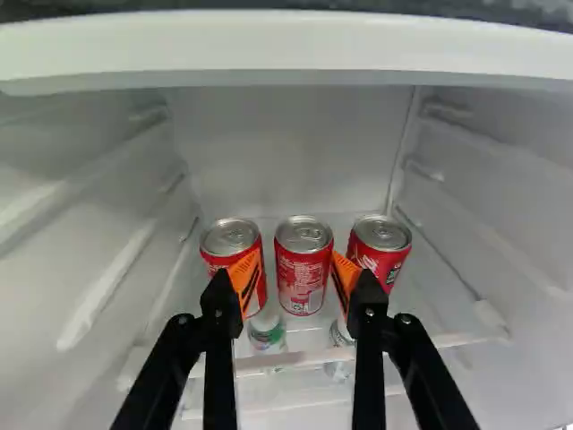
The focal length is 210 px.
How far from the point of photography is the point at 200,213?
0.395 m

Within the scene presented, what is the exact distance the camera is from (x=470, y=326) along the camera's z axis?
252 mm

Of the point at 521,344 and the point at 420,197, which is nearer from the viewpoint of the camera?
the point at 521,344

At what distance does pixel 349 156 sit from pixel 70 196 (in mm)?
355

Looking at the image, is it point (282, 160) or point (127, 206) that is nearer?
point (127, 206)

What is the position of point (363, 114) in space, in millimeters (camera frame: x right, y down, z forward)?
(109, -172, 338)

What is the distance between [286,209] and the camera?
1.384ft

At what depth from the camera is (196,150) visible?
0.346 m

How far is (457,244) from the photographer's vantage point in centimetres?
28.4

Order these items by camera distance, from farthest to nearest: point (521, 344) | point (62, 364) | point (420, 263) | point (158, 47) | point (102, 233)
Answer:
point (420, 263), point (521, 344), point (102, 233), point (62, 364), point (158, 47)

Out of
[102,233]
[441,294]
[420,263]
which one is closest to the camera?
[102,233]

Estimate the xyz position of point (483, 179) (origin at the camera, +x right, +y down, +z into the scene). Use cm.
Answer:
(21.6, -4.9, 24.2)

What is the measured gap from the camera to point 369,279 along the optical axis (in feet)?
0.459

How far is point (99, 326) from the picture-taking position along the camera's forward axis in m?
0.172

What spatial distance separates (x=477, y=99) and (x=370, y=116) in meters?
0.136

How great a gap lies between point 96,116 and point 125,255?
4.97 inches

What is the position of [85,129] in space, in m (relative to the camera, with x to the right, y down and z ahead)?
(-0.169, -0.075, 0.169)

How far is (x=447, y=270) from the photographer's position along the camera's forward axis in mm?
297

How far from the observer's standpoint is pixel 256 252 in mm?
189

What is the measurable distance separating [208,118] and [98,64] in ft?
0.926

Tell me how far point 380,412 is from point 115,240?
0.238m

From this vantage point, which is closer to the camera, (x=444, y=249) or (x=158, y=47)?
(x=158, y=47)
